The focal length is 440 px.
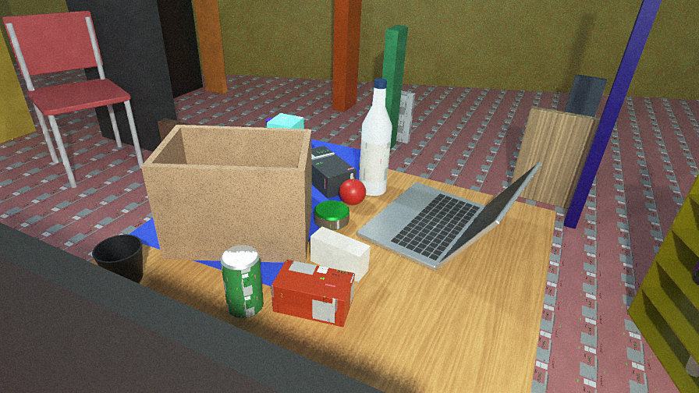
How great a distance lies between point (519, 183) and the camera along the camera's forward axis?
0.97 meters

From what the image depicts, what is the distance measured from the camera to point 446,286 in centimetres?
89.7

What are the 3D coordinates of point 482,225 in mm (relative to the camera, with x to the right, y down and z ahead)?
(262, 58, 876)

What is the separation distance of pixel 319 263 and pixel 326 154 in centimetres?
40.1

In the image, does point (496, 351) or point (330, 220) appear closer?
point (496, 351)

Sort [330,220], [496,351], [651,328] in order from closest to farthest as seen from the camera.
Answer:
[496,351]
[330,220]
[651,328]

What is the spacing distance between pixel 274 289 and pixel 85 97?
2.24 m

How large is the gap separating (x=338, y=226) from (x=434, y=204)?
10.58 inches

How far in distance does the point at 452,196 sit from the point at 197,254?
2.141 feet

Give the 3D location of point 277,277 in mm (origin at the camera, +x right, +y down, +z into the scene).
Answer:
(-130, 147, 803)

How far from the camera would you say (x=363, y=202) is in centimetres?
115.7

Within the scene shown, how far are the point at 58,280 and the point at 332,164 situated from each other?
3.183 ft

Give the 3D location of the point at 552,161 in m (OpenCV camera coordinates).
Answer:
(1.120, -0.196, 2.446)

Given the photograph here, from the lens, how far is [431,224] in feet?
3.48

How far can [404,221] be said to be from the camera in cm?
106.7

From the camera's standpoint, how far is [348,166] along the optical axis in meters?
1.19

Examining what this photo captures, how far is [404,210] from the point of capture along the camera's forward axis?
1.11 m

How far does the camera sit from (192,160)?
1.02 m

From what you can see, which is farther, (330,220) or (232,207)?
(330,220)

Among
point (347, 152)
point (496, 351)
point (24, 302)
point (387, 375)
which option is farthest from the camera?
point (347, 152)

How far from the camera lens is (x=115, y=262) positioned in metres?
0.81

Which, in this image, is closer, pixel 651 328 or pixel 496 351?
pixel 496 351

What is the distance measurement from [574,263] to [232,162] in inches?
69.94
